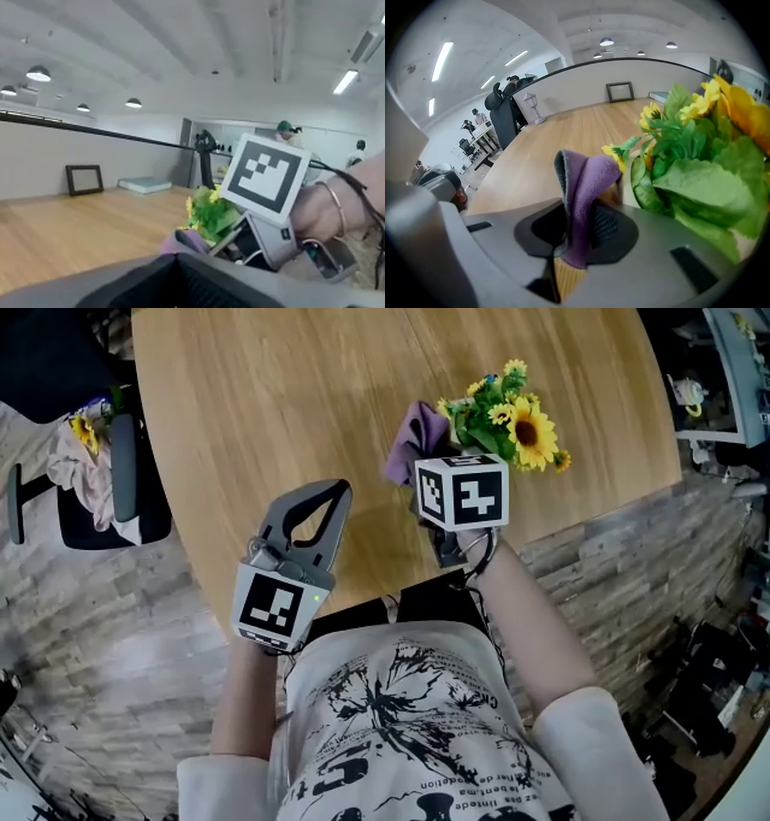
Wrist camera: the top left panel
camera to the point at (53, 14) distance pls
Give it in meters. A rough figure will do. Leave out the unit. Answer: 2.7
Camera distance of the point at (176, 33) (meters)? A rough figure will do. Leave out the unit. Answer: 3.9
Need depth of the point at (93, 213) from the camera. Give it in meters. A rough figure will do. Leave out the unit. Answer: 0.5
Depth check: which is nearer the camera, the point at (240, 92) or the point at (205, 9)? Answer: point at (205, 9)
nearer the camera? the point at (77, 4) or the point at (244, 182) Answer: point at (244, 182)
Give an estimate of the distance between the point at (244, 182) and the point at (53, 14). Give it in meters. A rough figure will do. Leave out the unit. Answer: 4.8
